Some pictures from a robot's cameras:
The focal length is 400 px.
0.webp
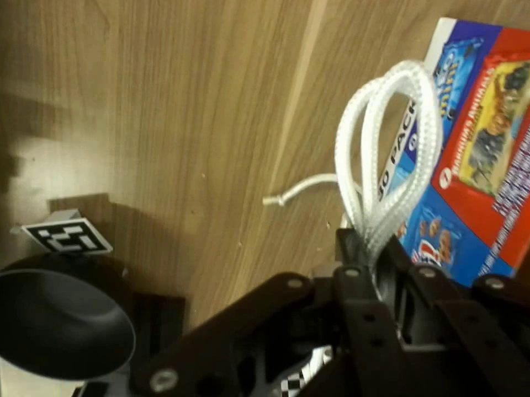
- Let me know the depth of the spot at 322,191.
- ~44.2 cm.
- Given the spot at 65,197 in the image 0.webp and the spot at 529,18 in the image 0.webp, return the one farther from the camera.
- The spot at 65,197 in the image 0.webp.
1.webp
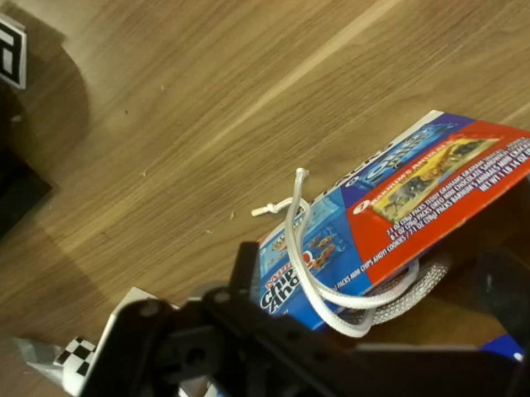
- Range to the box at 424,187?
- ~25.2 cm.
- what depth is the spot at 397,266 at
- ~20.9 cm.
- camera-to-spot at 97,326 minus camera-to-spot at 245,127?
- ~10.0 cm.
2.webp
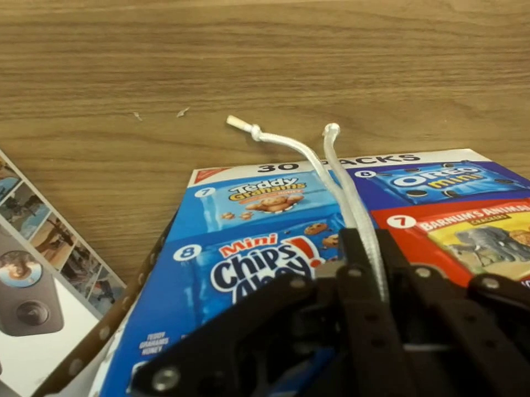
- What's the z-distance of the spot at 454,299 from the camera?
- ~10.3 cm.
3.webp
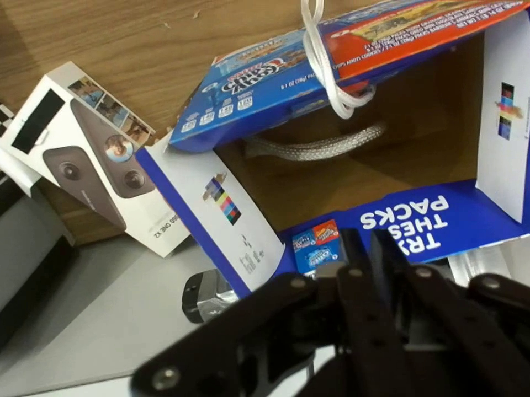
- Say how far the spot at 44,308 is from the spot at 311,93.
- ~47.9 cm.
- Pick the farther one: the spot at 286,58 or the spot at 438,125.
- The spot at 438,125.
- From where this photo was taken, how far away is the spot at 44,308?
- ~54.0 cm.
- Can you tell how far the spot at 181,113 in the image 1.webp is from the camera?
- ~42.4 cm.
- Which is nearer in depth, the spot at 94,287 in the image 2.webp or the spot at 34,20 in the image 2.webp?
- The spot at 34,20 in the image 2.webp.
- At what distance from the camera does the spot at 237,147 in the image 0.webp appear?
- ~41.8 cm.
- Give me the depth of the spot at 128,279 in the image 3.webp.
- ~53.7 cm.
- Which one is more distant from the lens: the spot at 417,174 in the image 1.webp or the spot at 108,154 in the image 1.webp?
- The spot at 108,154 in the image 1.webp.
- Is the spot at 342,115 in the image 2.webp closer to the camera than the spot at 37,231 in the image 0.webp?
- Yes.
